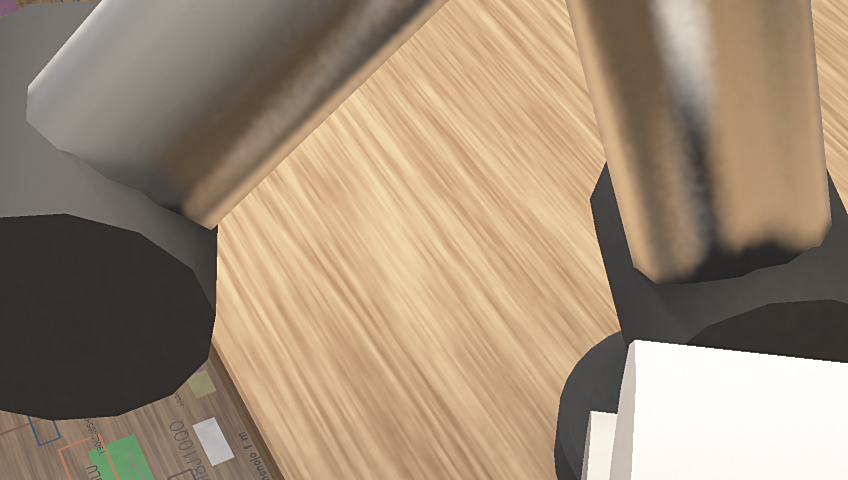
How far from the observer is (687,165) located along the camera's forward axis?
436 millimetres

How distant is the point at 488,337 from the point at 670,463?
1.655 feet

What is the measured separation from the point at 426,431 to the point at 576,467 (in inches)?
3.35

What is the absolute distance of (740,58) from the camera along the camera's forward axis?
405 millimetres

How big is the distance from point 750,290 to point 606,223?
0.297 ft

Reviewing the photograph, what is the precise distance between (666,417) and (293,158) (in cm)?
60.9

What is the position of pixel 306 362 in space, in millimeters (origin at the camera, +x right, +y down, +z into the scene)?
(-58, 61, 666)

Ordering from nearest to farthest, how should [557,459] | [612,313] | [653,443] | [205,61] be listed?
[653,443], [205,61], [557,459], [612,313]

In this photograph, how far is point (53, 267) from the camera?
16.00 inches

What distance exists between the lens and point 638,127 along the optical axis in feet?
1.420

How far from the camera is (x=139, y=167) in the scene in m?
0.406

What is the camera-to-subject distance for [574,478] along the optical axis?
1.914 feet

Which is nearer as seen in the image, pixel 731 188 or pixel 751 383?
pixel 751 383

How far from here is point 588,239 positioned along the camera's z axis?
726mm

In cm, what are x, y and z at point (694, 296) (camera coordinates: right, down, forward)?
(9.6, 2.0, 47.7)

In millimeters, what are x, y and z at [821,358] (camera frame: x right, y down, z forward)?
(144, 43, 485)

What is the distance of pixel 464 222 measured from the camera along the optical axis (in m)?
0.736

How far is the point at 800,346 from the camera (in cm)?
47.9

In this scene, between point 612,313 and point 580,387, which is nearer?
point 580,387

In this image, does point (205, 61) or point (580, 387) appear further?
point (580, 387)

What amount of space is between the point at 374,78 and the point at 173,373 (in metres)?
0.409

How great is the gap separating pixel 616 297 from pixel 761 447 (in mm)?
353

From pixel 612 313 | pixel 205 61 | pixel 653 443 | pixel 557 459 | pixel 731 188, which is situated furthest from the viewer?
pixel 612 313
